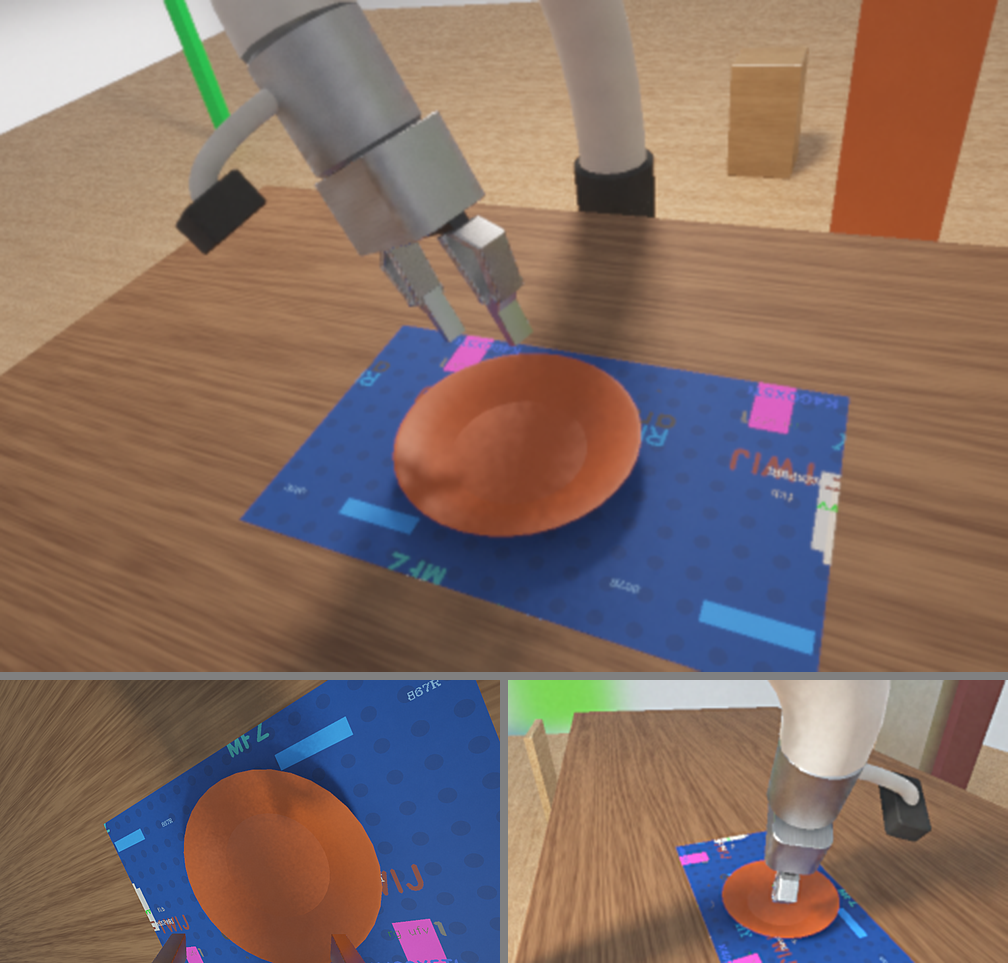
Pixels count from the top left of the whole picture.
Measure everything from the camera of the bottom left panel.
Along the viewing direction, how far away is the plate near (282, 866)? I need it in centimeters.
Roughly 22.2 centimeters.
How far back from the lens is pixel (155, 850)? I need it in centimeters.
Roughly 29.7 centimeters.
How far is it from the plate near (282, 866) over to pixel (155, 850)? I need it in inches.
Roughly 6.1 inches.
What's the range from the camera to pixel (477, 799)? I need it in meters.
Roughly 0.154 meters.
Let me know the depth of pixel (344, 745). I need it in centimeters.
Roughly 18.0 centimeters.
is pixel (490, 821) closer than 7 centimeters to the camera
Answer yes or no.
No.
